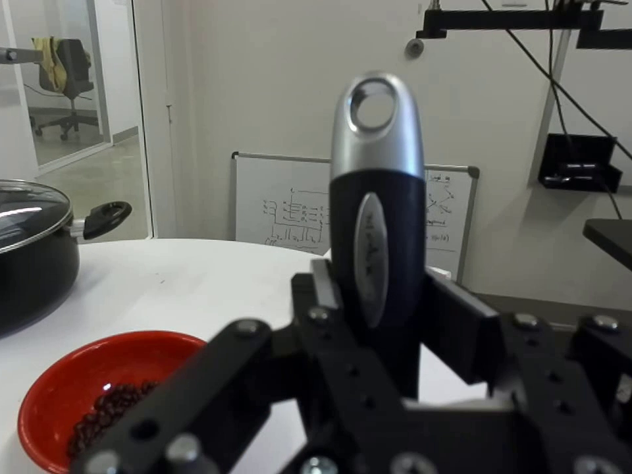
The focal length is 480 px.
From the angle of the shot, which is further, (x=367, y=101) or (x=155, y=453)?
(x=367, y=101)

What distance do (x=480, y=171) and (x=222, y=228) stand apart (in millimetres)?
1092

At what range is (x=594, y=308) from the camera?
195.9 cm

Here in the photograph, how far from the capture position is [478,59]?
1.665 meters

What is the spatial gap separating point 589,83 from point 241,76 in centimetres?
119.6

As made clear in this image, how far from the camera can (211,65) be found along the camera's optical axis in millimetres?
1857

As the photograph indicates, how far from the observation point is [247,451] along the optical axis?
15.71 inches

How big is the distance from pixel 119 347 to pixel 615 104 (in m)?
1.744

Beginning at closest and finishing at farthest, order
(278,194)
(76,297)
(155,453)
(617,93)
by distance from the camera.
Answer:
(155,453) → (76,297) → (617,93) → (278,194)

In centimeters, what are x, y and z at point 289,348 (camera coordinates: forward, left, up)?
(12.2, 0.7, -2.8)

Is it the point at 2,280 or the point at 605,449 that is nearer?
the point at 605,449

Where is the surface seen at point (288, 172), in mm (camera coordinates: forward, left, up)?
(1950, 112, 260)

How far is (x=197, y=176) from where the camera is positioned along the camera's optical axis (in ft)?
6.779

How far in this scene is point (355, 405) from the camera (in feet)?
0.298

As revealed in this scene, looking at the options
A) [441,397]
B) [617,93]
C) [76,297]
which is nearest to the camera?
[441,397]

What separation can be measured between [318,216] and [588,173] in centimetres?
96.7

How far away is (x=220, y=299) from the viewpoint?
617 millimetres

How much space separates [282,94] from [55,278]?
1455 mm

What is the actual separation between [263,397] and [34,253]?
1.585 ft

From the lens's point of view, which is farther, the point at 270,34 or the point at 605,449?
the point at 270,34

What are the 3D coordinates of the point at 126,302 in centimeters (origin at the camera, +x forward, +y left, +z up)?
(60.1, 24.2, -8.4)

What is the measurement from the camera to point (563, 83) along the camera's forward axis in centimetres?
163.7

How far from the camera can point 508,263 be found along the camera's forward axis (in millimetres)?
1979
